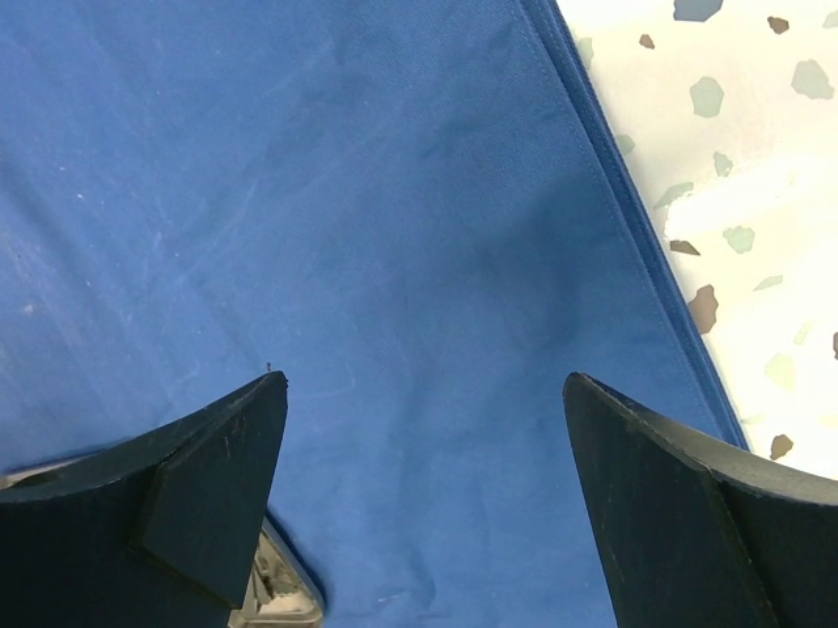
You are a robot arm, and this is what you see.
Query: With a tolerance of 1 cm, is the gripper pointed at the blue cloth at (371,196)?
Result: no
Query: How far should I advance the hand so its fingertips are level with the blue cloth at (371,196) (cm)?
Result: 8.6 cm
